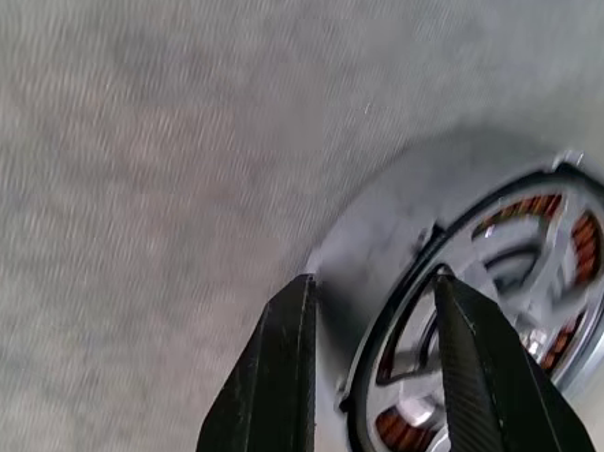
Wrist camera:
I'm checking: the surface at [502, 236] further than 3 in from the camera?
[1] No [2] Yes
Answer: 2
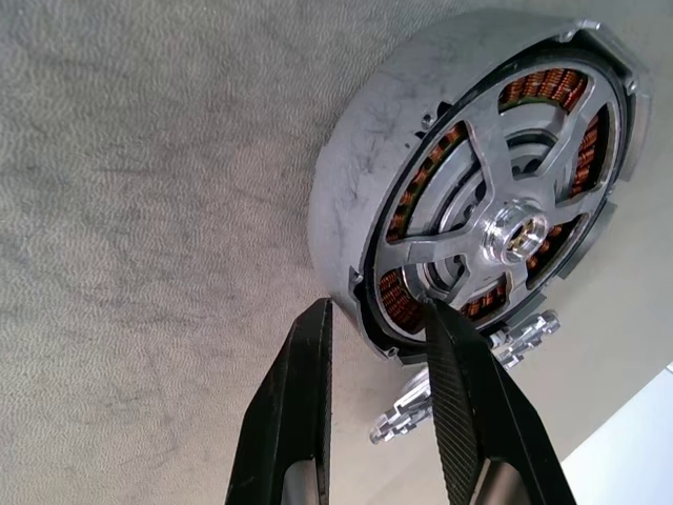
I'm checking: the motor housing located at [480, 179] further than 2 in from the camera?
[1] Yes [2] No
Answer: 1
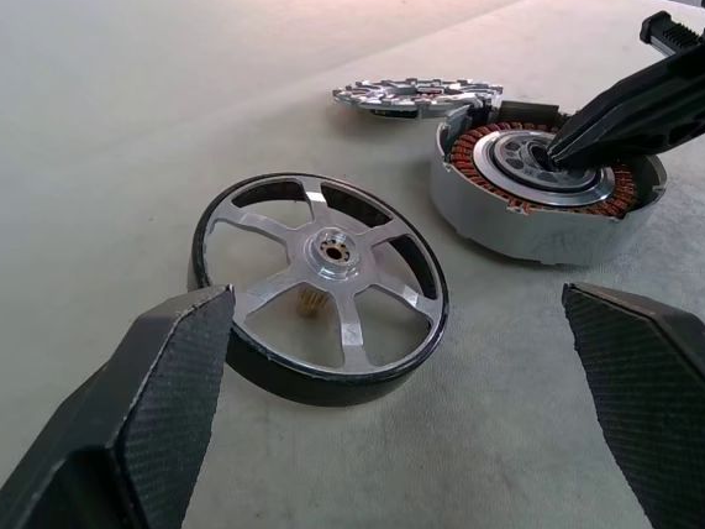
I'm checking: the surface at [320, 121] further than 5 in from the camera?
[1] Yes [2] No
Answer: 1
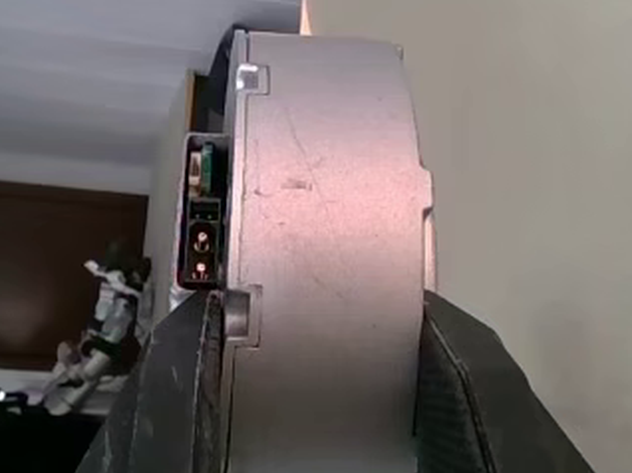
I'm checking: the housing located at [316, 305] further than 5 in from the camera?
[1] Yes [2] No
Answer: 2
